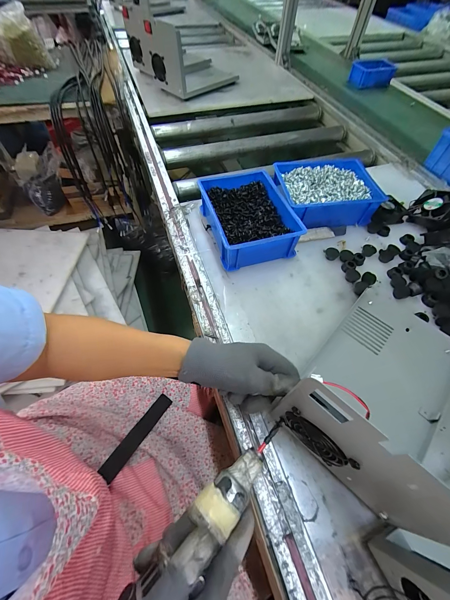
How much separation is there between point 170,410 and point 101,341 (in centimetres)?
19.6

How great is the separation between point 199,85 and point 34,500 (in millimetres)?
1158

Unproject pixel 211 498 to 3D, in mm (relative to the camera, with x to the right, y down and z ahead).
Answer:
(-13, 186, 235)

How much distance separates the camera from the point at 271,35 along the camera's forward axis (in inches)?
45.16

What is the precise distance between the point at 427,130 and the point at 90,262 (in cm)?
126.2

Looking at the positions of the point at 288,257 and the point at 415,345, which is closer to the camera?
the point at 415,345

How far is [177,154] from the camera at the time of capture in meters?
0.69

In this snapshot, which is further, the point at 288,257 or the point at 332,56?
the point at 332,56

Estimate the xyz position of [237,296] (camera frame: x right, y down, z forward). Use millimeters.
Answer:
(22, -5, 422)

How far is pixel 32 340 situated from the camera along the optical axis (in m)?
0.27

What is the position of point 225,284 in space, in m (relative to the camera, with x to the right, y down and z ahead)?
(0.001, -0.026, 0.433)

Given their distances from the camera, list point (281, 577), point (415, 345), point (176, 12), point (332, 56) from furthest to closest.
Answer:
point (176, 12) → point (332, 56) → point (415, 345) → point (281, 577)

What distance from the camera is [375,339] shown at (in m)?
0.37

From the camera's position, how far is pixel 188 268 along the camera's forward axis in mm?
446

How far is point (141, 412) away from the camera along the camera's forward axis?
1.331ft

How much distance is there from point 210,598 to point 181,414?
257mm

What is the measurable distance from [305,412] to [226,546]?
134 millimetres

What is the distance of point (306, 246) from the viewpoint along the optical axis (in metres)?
0.49

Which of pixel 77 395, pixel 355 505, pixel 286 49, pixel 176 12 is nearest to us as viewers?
pixel 355 505

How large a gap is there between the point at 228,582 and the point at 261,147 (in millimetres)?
885

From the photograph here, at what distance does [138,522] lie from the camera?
0.32m

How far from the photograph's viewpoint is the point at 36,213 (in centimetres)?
111.5

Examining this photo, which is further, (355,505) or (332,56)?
(332,56)
